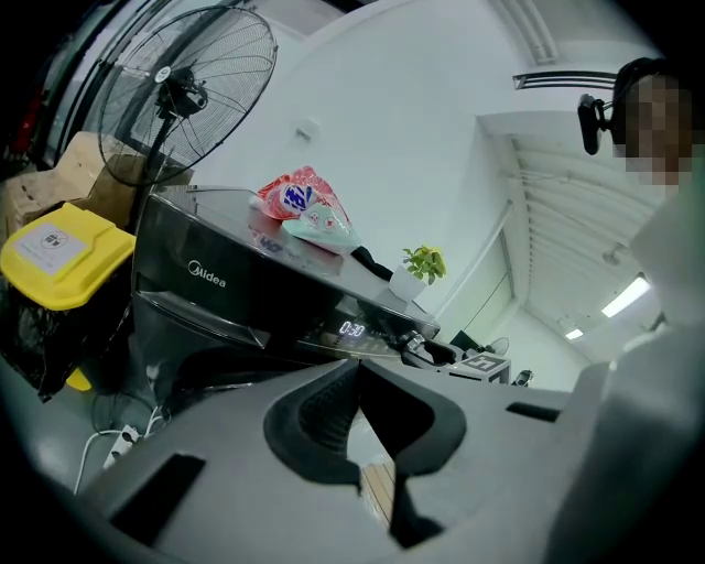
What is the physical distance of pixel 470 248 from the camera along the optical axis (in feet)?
5.196

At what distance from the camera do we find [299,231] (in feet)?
0.978

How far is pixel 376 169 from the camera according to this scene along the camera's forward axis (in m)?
0.872

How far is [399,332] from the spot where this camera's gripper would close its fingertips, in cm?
20.8

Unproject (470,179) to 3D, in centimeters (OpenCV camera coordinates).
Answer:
(100.2, -87.5, 114.0)

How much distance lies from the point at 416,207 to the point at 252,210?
1.109 metres

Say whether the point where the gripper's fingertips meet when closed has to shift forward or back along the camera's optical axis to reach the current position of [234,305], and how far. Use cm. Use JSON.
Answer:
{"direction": "forward", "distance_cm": 5.4}

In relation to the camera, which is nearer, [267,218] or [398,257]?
[267,218]

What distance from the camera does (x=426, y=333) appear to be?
0.361m

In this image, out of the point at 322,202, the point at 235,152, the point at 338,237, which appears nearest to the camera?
the point at 322,202

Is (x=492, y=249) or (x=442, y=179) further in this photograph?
(x=492, y=249)

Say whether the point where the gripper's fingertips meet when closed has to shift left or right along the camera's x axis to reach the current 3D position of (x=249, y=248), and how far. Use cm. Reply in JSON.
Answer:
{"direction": "left", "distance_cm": 11.5}

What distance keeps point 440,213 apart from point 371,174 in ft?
2.186

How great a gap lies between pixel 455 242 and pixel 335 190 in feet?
4.003

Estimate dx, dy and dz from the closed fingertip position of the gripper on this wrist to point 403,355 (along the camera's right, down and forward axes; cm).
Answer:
(9.2, 10.4, 21.0)

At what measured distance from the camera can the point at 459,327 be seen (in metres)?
2.779

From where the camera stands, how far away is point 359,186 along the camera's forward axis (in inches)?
35.21

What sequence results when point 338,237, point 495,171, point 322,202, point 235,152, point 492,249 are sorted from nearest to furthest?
point 322,202 → point 338,237 → point 235,152 → point 495,171 → point 492,249

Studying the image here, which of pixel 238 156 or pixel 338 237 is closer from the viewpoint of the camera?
pixel 338 237

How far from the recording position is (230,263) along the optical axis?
147mm

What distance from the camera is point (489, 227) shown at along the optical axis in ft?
5.150

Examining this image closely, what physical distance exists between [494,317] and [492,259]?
8.168 ft

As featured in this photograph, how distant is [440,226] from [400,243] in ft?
1.367

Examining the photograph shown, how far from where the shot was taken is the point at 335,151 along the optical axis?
0.752m

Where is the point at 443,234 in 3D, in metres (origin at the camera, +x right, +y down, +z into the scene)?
(0.759, -0.394, 1.312)

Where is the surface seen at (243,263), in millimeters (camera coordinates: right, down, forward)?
(-115, -16, 152)

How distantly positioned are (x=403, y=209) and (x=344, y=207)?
42.6 cm
